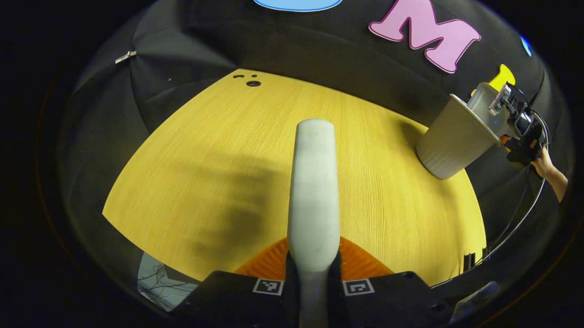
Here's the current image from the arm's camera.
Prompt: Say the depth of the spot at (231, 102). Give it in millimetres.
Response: About 479 millimetres from the camera.

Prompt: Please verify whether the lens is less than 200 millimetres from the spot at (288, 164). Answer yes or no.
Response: no

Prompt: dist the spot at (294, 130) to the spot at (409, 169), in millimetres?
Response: Roughly 354 millimetres in a straight line.

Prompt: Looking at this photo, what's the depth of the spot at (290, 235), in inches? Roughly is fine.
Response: It's 4 inches away.

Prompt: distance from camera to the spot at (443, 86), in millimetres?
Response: Roughly 382 millimetres.

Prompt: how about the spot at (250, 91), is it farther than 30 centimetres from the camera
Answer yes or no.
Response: yes

